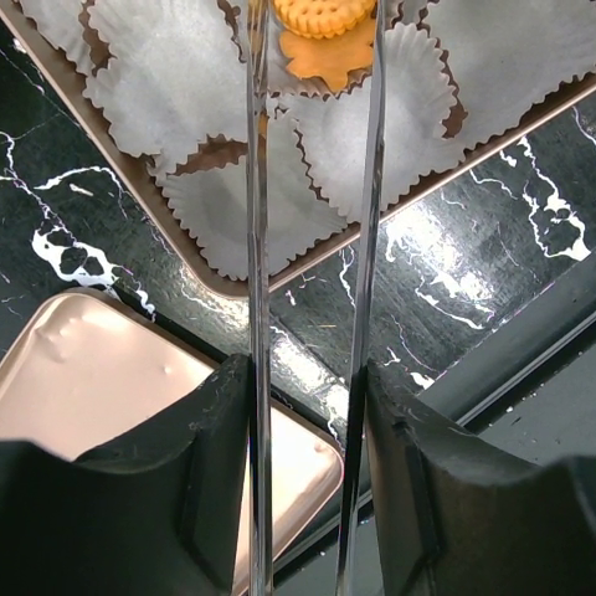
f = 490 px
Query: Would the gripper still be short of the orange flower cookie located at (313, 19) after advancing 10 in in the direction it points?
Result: nope
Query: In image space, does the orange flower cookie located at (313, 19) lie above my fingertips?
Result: yep
